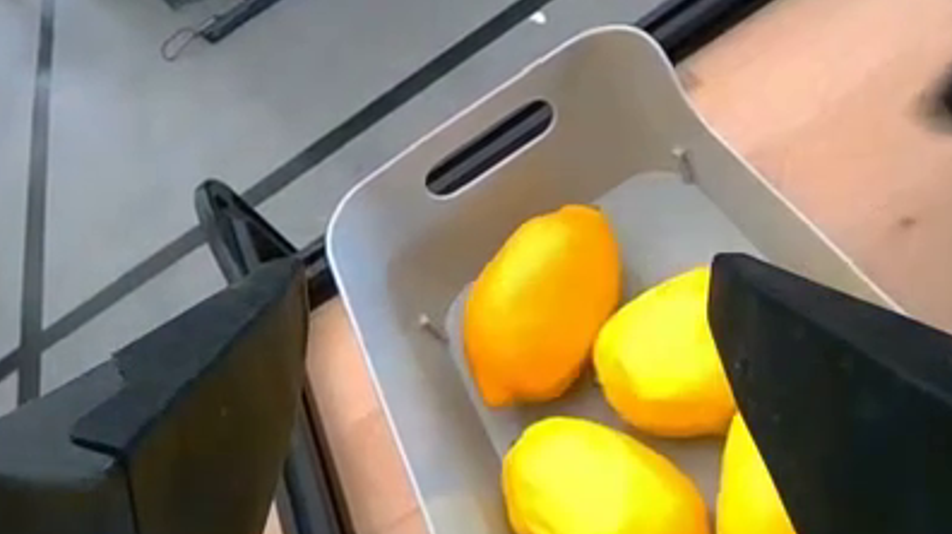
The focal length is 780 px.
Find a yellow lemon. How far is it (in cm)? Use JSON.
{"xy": [546, 292], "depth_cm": 26.7}
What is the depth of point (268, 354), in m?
0.092
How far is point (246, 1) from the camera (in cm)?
232.0
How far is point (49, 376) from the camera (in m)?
1.776
